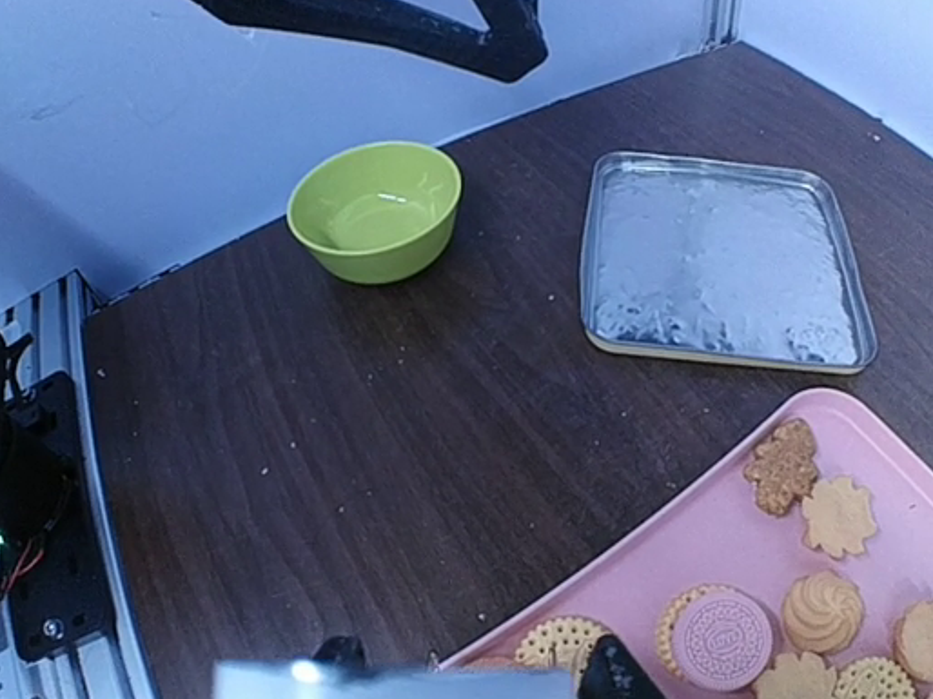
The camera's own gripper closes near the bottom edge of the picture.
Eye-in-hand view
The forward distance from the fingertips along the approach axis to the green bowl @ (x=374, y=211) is 36.1 centimeters.
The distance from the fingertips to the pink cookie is 18.6 centimeters.
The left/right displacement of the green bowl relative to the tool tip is 6.5 centimeters to the left.
